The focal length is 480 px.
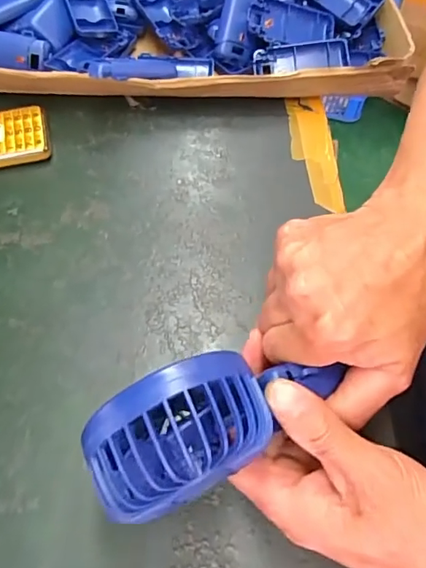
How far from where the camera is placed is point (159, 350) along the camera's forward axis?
1.142 feet

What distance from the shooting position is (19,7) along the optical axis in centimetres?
43.7

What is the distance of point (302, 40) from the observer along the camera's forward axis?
464mm

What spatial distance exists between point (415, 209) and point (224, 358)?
5.52 inches

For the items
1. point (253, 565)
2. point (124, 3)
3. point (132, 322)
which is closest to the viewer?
point (253, 565)

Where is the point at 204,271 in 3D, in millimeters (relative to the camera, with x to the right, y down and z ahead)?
(-7, -13, 376)

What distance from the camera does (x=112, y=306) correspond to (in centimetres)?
35.9

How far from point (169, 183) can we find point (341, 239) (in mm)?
189

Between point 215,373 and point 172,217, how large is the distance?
7.77 inches

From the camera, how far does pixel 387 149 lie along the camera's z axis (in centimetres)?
135.1

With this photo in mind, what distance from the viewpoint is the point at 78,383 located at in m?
0.34

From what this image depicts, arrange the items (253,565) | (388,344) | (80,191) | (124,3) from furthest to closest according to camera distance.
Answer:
(124,3) > (80,191) > (253,565) > (388,344)

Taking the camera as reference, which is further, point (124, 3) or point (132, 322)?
point (124, 3)

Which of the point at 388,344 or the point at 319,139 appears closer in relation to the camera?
the point at 388,344

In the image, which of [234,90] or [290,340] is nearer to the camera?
[290,340]

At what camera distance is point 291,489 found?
261 millimetres

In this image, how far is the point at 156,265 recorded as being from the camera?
37.6 cm

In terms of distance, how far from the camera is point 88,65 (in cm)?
39.7

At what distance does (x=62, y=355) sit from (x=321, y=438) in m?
0.18

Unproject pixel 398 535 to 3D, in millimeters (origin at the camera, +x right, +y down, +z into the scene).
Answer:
(82, 107, 241)

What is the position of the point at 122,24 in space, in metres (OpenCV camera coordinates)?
(-0.098, -0.281, 0.470)

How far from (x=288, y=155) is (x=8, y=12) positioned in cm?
31.5

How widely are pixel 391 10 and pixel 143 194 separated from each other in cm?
34.6
